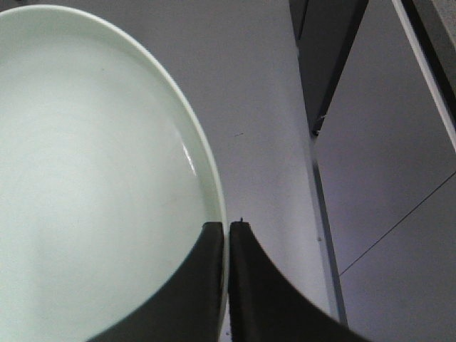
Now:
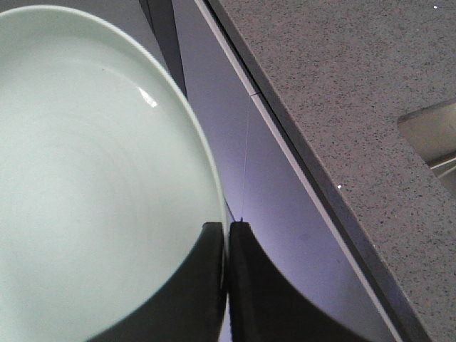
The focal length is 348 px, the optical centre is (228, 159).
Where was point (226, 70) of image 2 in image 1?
[427, 125]
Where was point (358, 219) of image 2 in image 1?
out of view
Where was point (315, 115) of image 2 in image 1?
out of view
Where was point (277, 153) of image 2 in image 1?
out of view
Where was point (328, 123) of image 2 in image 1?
out of view
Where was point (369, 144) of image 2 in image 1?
out of view
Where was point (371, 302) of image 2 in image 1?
out of view
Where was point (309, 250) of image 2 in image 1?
out of view
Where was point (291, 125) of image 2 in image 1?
out of view
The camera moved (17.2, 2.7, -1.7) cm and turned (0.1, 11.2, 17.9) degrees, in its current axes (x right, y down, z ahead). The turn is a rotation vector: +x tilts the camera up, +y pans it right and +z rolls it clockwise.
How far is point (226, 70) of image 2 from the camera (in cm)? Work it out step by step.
Same point in image 1: (427, 125)
Lens distortion: small
Without the rotation = (427, 125) rotated by (-0.1, -11.2, -17.9) degrees = (328, 84)
Disparity in x = 328 − 226 = 102 px
Pixels from centre = 328 − 228 = 100 px
Depth = (focal length × move right − pixels from centre × move ahead) / disparity = (348 × 17.2 − 100 × (-1.7)) / 102 = (5985.6 − (-170)) / 102 = 6155.6 / 102 = 60.3 cm
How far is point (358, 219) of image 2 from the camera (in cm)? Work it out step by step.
Same point in image 1: out of view, so can't triangulate
Depth by eye ≈ 36.2 cm
